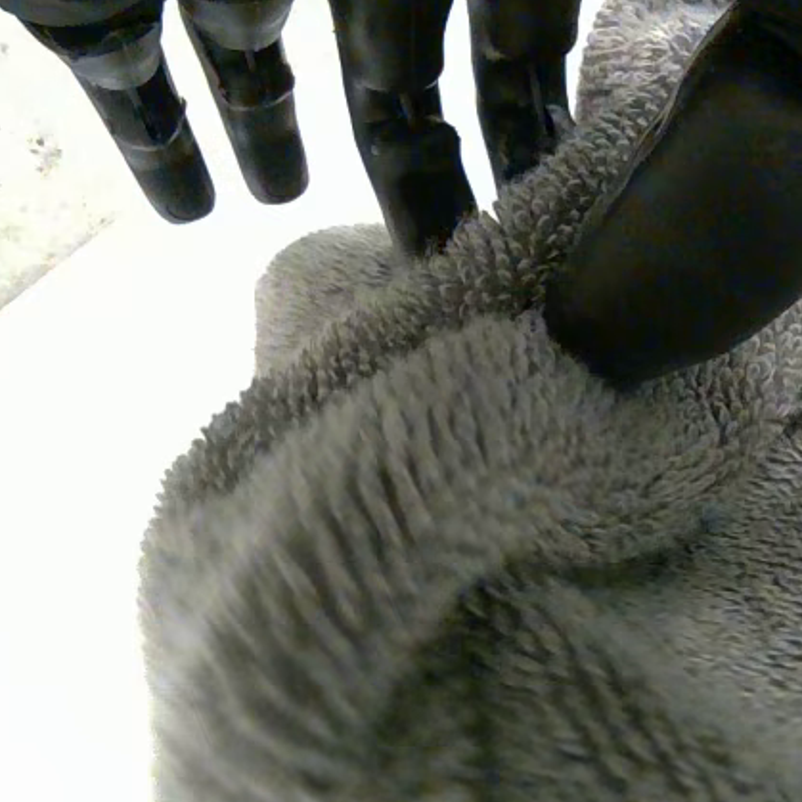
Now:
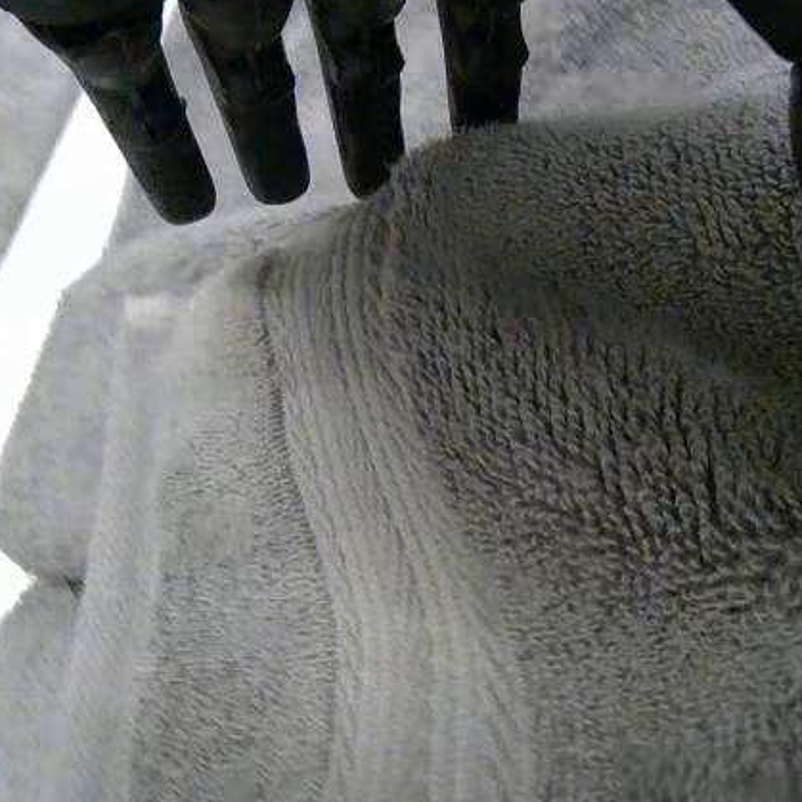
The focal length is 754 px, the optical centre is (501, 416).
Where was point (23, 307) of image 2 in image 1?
out of view
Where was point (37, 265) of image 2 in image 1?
out of view
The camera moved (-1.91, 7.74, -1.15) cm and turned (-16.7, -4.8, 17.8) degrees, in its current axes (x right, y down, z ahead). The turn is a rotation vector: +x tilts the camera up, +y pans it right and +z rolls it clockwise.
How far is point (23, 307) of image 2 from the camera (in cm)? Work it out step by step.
Same point in image 1: out of view, so can't triangulate
Estimated depth ≈ 45.9 cm
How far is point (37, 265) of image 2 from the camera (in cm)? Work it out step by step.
Same point in image 1: out of view, so can't triangulate
Estimated depth ≈ 48.0 cm
